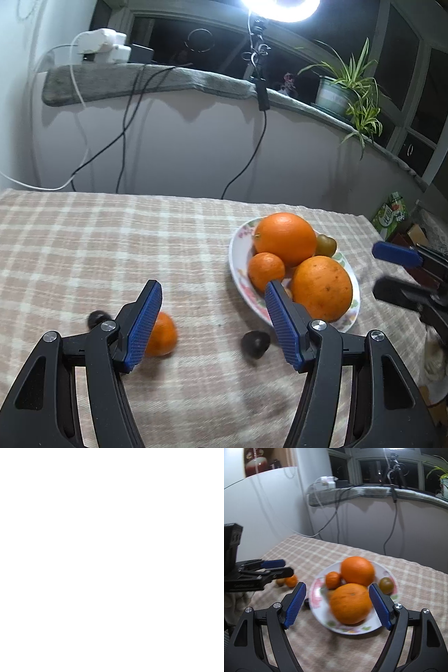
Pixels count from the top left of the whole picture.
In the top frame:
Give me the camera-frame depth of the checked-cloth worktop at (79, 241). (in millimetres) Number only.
204
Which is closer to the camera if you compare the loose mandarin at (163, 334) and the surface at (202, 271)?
loose mandarin at (163, 334)
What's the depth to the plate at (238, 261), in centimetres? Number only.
21.7
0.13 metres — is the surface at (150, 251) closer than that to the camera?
Nope
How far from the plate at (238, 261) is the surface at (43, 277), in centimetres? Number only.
20.9
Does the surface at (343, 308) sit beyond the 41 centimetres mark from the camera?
Nope
